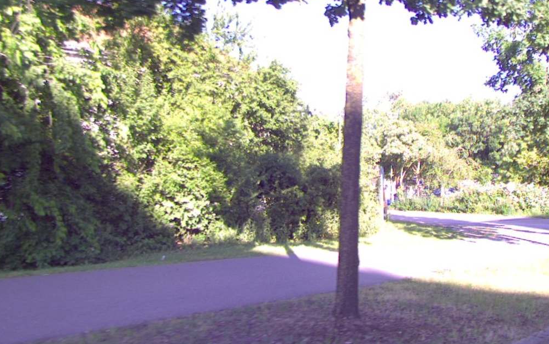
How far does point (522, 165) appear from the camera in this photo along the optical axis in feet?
137

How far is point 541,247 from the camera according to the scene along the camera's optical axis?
13.7 m

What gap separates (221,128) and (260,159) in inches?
68.0

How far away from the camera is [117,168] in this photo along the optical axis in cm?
1300

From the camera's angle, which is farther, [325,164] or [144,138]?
[325,164]

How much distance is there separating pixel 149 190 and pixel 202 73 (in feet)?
14.9

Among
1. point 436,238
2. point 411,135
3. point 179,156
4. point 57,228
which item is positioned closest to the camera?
point 57,228

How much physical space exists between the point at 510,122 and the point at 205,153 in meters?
7.29

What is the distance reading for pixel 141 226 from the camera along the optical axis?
13.1 m

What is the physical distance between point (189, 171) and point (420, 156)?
118ft

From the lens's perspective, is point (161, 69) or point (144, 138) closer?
point (144, 138)

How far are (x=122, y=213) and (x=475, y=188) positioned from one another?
30052 mm

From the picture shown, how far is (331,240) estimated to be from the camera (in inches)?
548

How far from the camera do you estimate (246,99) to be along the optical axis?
1706 centimetres

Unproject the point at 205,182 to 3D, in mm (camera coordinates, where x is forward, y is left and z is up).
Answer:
(13377, 1688, -245)

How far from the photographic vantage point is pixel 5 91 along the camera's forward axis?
11.3m

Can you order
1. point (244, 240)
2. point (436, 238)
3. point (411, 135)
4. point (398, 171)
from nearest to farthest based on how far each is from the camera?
point (244, 240) < point (436, 238) < point (411, 135) < point (398, 171)

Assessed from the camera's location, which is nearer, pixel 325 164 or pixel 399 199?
pixel 325 164

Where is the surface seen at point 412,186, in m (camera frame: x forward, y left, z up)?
(49.74, -12.68, -1.31)

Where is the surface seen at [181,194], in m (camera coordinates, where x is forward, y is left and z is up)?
(13.72, 2.35, -0.54)

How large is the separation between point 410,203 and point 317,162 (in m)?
26.0

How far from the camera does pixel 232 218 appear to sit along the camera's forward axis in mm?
14276

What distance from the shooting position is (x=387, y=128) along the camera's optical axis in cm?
4224
